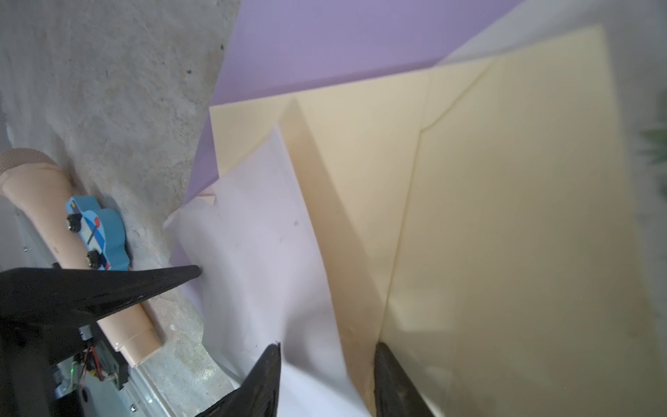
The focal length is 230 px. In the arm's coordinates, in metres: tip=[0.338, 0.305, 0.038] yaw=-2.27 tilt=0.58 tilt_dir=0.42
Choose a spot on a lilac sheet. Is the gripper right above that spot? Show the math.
Lilac sheet: at (343, 43)
Where the gripper would land: (333, 339)
Offset right in the image ≈ 0.005 m
Offset up in the image ≈ 0.106 m
Image right, in the arm's axes = (cos(yaw), sin(yaw)) = (cos(-2.27), sin(-2.27)) = (-0.644, -0.765)
Image up, in the arm's axes = (-sin(yaw), cos(yaw)) = (0.765, -0.644)
Move = offset right * image right + offset up * image up = 0.005 * (-0.644, -0.765) + 0.106 * (0.765, -0.644) = (0.078, -0.072) m
Target = tip + move = (0.338, 0.305) + (0.078, -0.072) = (0.416, 0.233) m
Length of the move = sqrt(0.078^2 + (-0.072)^2) = 0.106 m
Lined up (within 0.02 m)? 0.106 >= 0.02, so no
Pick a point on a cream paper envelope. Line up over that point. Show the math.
Cream paper envelope: at (505, 216)
Where the gripper would land: (333, 339)
Offset right in the image ≈ 0.053 m
Offset up in the image ≈ 0.059 m
Image right, in the arm's axes = (cos(yaw), sin(yaw)) = (cos(-2.27), sin(-2.27)) = (-0.644, -0.765)
Image up, in the arm's axes = (-sin(yaw), cos(yaw)) = (0.765, -0.644)
Move = offset right * image right + offset up * image up = 0.053 * (-0.644, -0.765) + 0.059 * (0.765, -0.644) = (0.011, -0.079) m
Target = tip + move = (0.338, 0.305) + (0.011, -0.079) = (0.349, 0.226) m
Length of the move = sqrt(0.011^2 + (-0.079)^2) = 0.080 m
Lined up already (within 0.02 m)? 0.080 >= 0.02, so no
